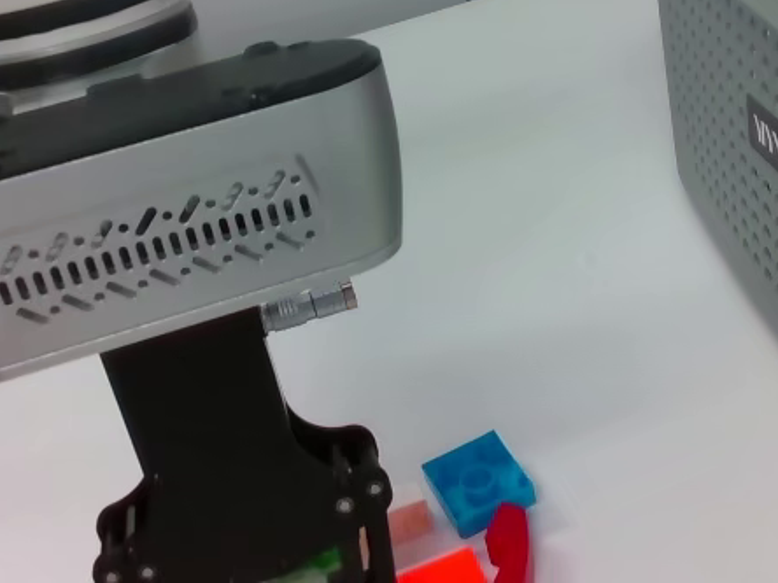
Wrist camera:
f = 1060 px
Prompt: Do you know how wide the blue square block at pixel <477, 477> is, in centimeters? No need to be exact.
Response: 3 cm.

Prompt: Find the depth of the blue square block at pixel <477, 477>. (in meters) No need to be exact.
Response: 0.39 m.

